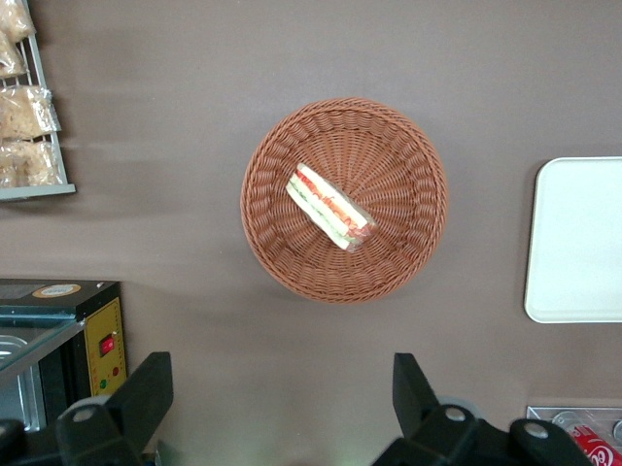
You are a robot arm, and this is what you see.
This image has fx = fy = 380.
Tell me the distance from the viewpoint to the spot at (585, 403). (in millimeters) Answer: 645 millimeters.
Using depth, how far is the spot at (585, 403) from the spot at (347, 286)? (in millimeters) Answer: 471 millimeters.
closer to camera: the spot at (55, 427) or the spot at (468, 148)? Answer: The spot at (55, 427).
how about the spot at (301, 286), is it farther than 300 millimeters from the camera Answer: Yes.
Depth to the spot at (347, 286), please. (in millimeters) Answer: 576 millimeters.
